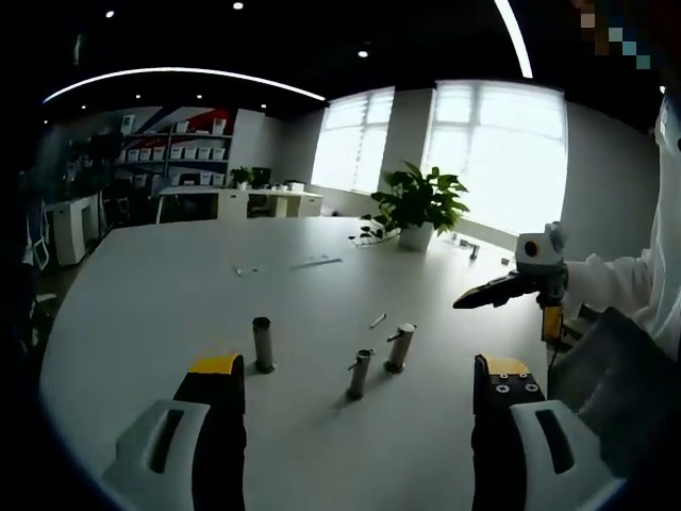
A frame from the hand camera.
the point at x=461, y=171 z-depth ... 2.3 m
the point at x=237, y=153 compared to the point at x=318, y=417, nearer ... The point at x=318, y=417
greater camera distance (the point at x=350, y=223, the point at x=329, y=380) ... The point at x=350, y=223
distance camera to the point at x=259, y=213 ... 4.1 m
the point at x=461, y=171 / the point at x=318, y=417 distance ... 2.7 m
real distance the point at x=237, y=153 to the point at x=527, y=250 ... 5.6 m
